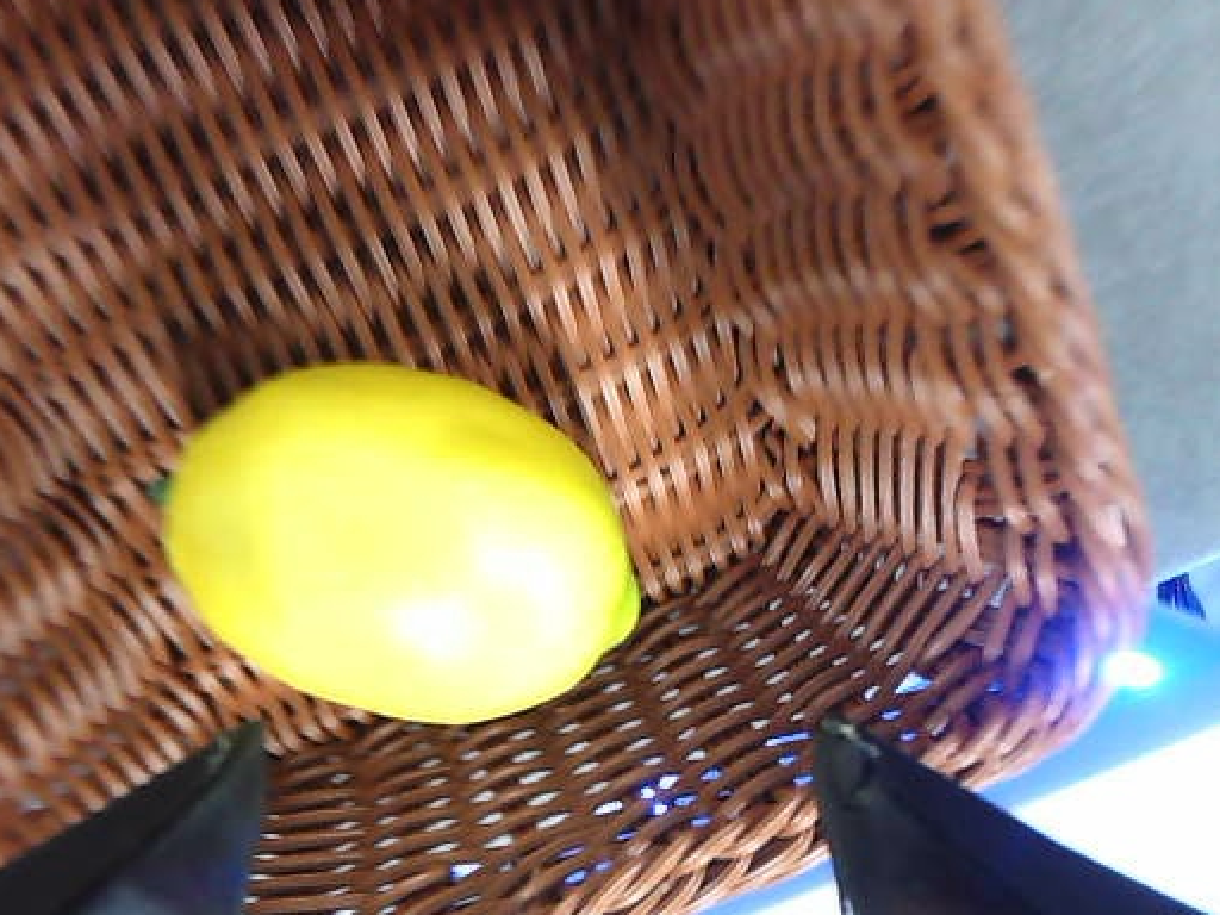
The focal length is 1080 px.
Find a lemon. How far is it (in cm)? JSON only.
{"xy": [396, 542], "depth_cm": 16.5}
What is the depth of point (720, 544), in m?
0.23
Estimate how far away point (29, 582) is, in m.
0.20
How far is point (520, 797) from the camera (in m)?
0.20
